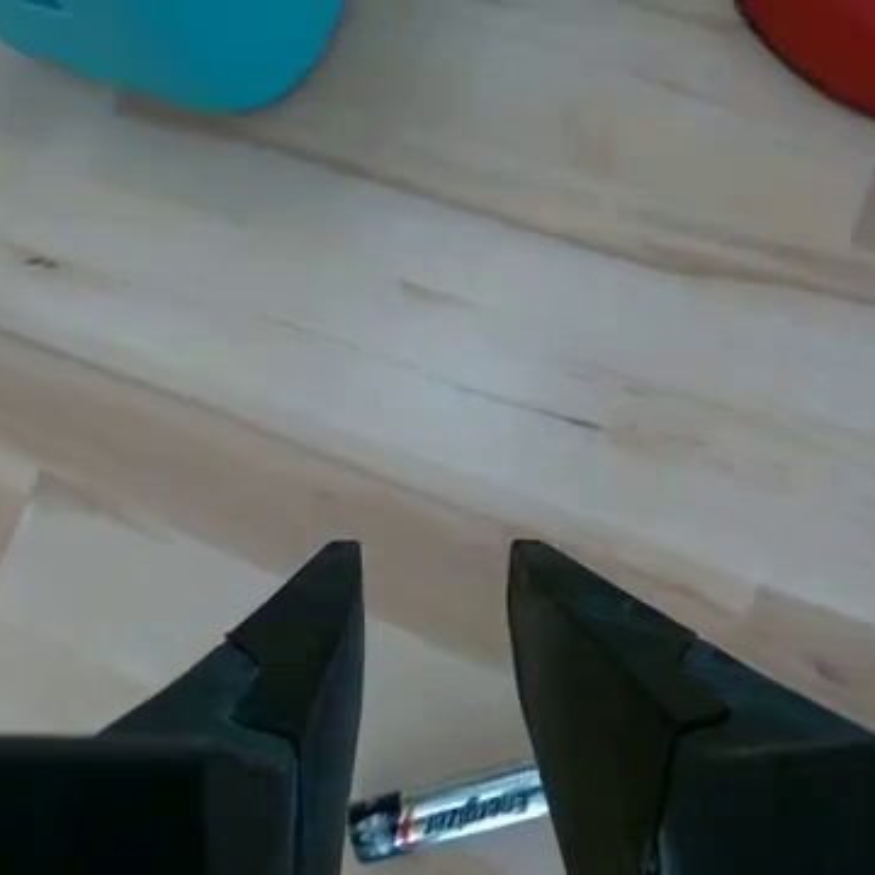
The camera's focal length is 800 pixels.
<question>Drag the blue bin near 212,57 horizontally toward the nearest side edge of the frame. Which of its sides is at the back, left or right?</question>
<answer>right</answer>
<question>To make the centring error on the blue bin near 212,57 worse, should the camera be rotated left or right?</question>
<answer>right</answer>
